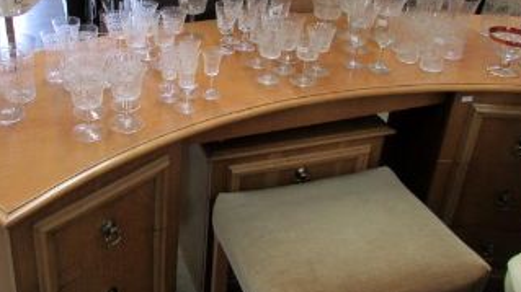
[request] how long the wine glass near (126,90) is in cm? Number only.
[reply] 16
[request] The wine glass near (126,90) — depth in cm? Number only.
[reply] 145
